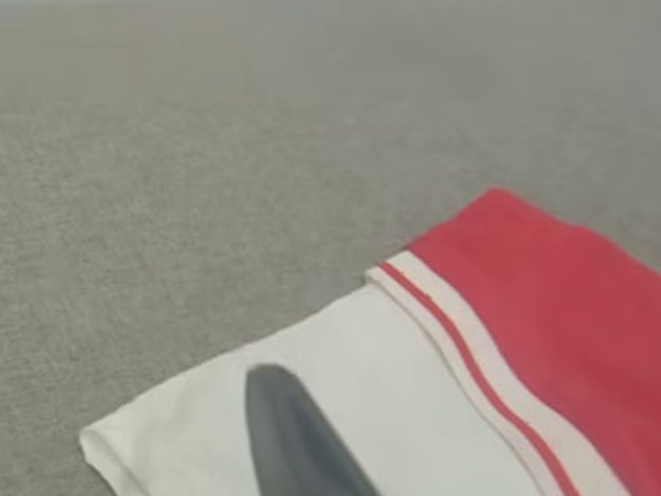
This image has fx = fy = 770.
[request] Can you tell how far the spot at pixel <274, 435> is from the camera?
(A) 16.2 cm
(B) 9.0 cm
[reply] B
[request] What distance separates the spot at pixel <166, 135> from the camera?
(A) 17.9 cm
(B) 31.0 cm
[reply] B
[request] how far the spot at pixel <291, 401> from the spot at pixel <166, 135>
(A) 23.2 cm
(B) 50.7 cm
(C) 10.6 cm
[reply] A
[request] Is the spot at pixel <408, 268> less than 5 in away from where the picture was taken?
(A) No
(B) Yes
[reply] A
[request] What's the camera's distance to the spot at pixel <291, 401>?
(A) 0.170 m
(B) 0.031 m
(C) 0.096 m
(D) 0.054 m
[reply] C
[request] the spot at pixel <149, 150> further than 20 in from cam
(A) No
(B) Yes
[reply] A
